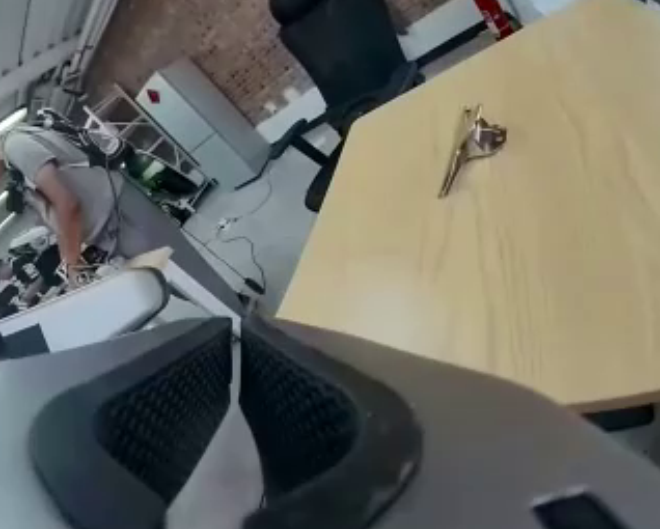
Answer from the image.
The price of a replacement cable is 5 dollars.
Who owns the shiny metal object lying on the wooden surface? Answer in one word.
Unknown
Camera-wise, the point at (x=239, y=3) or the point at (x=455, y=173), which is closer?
the point at (x=455, y=173)
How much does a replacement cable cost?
A replacement cable costs 5 dollars.
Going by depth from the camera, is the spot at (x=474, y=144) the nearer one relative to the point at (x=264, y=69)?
yes
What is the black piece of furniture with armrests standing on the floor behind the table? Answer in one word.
Chair
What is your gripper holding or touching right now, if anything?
My gripper isn't holding anything.
